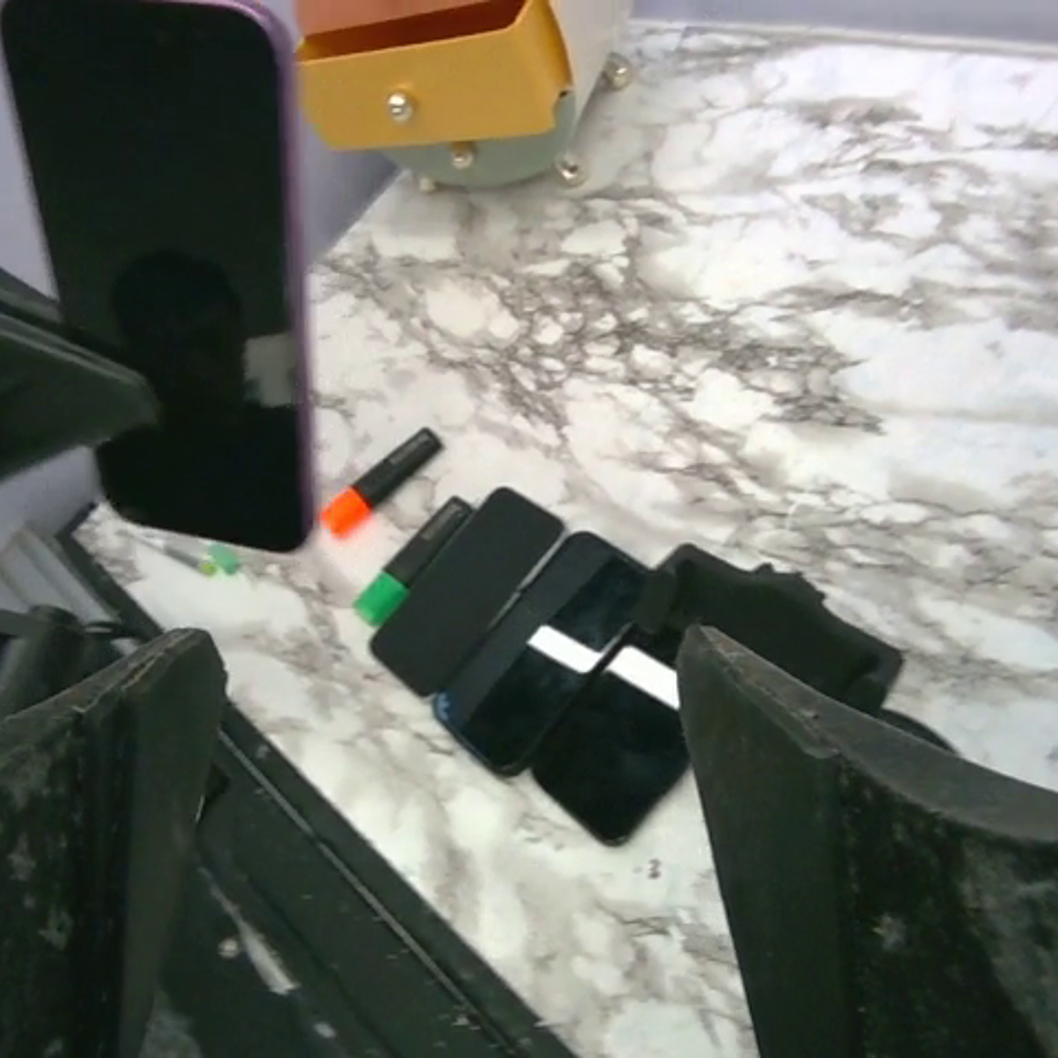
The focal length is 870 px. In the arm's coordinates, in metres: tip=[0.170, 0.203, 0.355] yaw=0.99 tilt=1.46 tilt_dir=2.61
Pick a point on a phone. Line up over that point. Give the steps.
Phone: pixel (155, 109)
Spot straight below the gripper: (750, 933)
Error right in the image ≈ -0.051 m
Error up in the image ≈ 0.121 m
Image right, in the arm's axes = (cos(yaw), sin(yaw)) = (cos(0.99), sin(0.99)) = (0.549, 0.836)
Image up, in the arm's axes = (-sin(yaw), cos(yaw)) = (-0.836, 0.549)
Move = error right × image right + error up × image up = -0.051 × (0.549, 0.836) + 0.121 × (-0.836, 0.549) = (-0.129, 0.024) m
Goal = tip + move = (0.170, 0.203) + (-0.129, 0.024) = (0.041, 0.227) m
Length of the move = √((-0.129)² + 0.024²) = 0.131 m
Lined up to begin with (within 0.02 m)? 0.131 ≥ 0.02, so no
